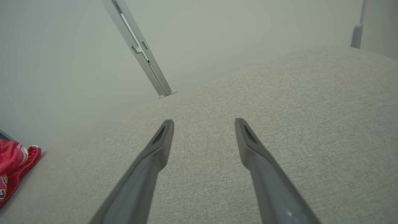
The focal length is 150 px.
Operator: Which is nearer to the camera, would you say: the spot at pixel 345,122 or the spot at pixel 156,70?
Robot: spot at pixel 345,122
Operator: Order the spot at pixel 227,90 and the spot at pixel 249,186 by distance to the camera: which is closest?
Robot: spot at pixel 249,186
Operator: Say the depth of the spot at pixel 165,113. I need it in millimeters. Number only.
Robot: 360
Operator: Do you think the spot at pixel 93,29 or the spot at pixel 363,164 is closer to the camera?
Robot: spot at pixel 363,164
Operator: distance the spot at pixel 227,90 and the spot at pixel 363,164
I need it in millimeters. Number only.
Robot: 248
Operator: Calculate the distance from the spot at pixel 345,122 to the spot at pixel 156,70. I need it in millimeters. Number only.
Robot: 700
Operator: Between the spot at pixel 165,113 and the spot at pixel 93,29, what's the distance? I need it in millimeters. Number only.
Robot: 560
